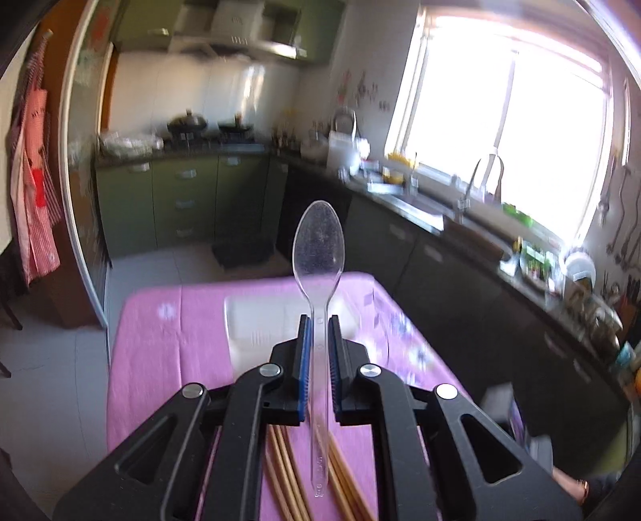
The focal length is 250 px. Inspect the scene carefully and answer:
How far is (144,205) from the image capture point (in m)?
1.317

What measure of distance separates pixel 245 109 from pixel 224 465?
93.77 inches

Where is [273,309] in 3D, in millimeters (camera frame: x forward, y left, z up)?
(267, 49, -52)

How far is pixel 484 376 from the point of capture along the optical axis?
75.1 cm

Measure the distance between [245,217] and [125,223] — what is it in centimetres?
94.7

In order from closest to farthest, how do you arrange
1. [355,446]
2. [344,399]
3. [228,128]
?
[344,399] < [355,446] < [228,128]

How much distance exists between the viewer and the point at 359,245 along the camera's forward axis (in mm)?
1193

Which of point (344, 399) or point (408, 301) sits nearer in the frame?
point (344, 399)

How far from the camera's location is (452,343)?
0.867m

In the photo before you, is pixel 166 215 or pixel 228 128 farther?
pixel 228 128

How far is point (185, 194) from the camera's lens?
57.89 inches

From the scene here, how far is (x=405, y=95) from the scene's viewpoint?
1368 millimetres

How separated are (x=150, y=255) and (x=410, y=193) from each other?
1.848 metres

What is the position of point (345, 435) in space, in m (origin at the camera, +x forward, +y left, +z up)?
(0.285, -0.039, -0.244)

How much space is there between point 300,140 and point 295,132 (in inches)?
5.15

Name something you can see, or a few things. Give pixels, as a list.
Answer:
- clear plastic spoon (319, 256)

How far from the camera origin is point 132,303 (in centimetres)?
38.5

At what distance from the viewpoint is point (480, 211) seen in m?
1.155
